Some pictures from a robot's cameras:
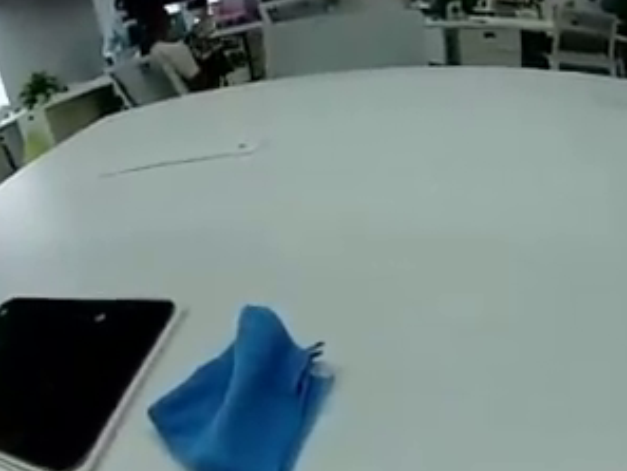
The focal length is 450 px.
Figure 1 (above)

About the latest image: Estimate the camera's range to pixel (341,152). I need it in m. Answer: 0.561 m
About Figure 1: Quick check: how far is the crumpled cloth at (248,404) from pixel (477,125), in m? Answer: 0.543 m
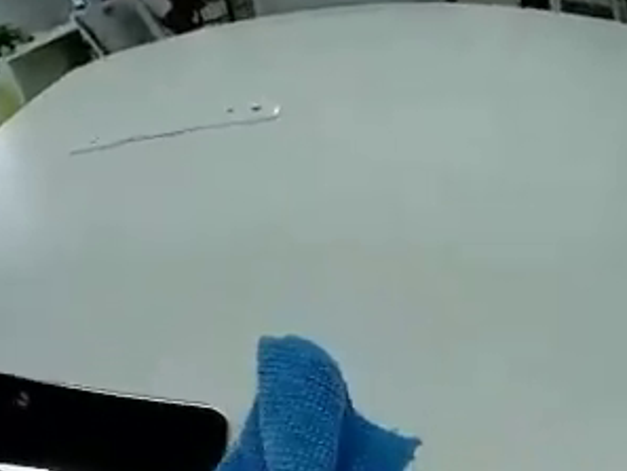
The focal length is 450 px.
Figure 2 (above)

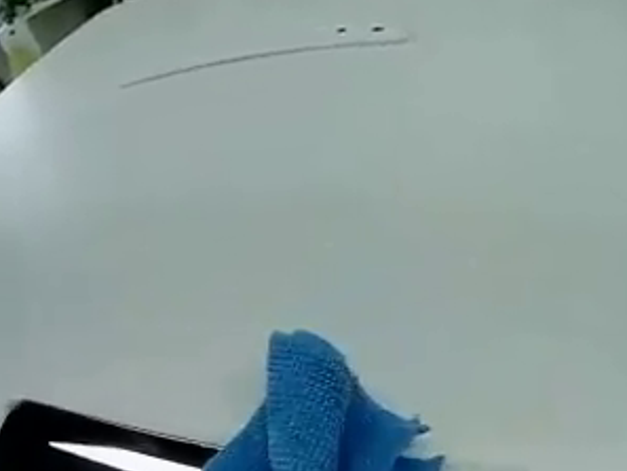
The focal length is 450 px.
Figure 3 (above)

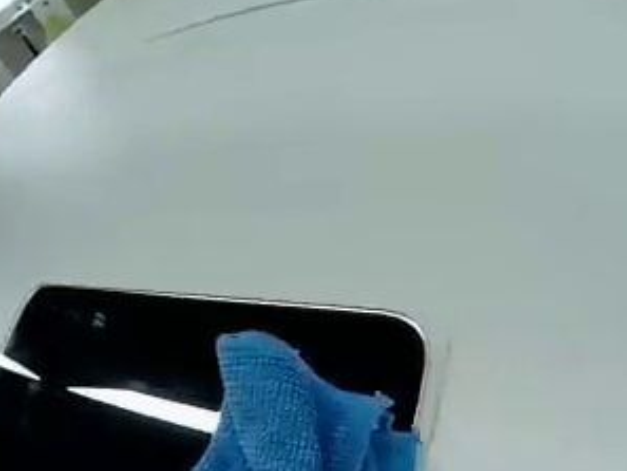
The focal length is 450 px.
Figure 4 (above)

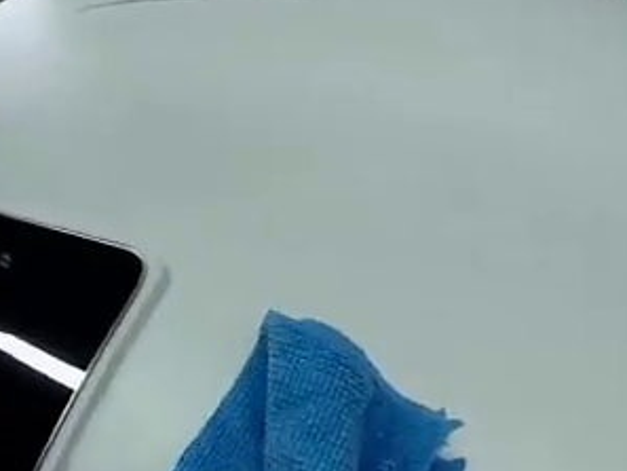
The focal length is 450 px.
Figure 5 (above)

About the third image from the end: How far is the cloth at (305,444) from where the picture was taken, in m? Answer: 0.102 m
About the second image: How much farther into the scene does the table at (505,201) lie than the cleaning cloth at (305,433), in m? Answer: 0.208 m
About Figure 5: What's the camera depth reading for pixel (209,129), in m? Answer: 0.240 m
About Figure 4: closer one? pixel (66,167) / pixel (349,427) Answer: Pixel (349,427)
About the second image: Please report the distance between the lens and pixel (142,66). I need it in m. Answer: 0.802 m
